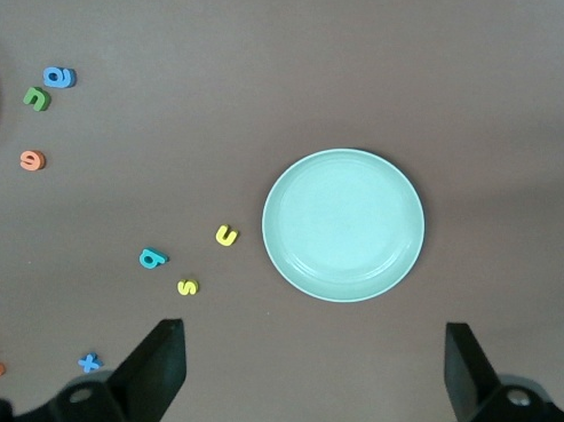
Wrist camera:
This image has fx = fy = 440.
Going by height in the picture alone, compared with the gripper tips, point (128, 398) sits lower.
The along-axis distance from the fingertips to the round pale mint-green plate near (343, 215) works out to 15.5 inches.
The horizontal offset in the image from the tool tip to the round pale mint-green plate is 0.3 inches right.
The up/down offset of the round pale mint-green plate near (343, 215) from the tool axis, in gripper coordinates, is 1.7 inches down.
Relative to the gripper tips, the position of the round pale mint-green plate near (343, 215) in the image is higher.
